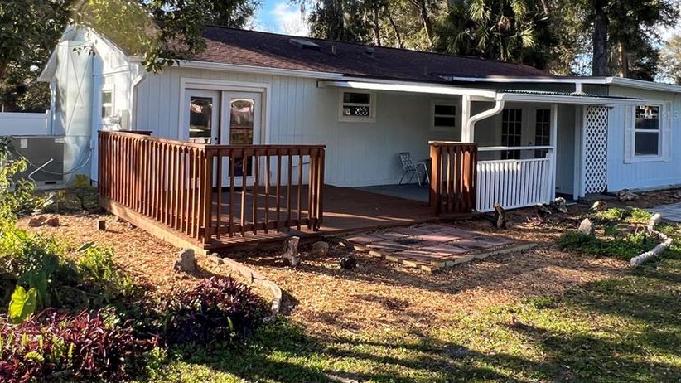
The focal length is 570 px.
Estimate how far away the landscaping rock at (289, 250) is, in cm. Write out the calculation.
Endpoints: (291, 236), (290, 267)
Actual size ≈ 33.6 cm
Size in pixels = √((291 - 290)² + (267 - 236)²) = 31 px
Distance from the camera = focal length × actual size / size in pixels = 570 × 33.6 / 31 = 617.8 cm
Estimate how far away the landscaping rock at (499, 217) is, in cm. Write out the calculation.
Endpoints: (499, 204), (500, 229)
Actual size ≈ 38.2 cm
Size in pixels = √((500 - 499)² + (229 - 204)²) = 25 px
Distance from the camera = focal length × actual size / size in pixels = 570 × 38.2 / 25 = 871.0 cm
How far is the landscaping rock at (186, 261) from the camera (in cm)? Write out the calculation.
Endpoints: (188, 248), (188, 274)
Actual size ≈ 26.2 cm
Size in pixels = 274 - 248 = 26 px
Distance from the camera = focal length × actual size / size in pixels = 570 × 26.2 / 26 = 574.4 cm
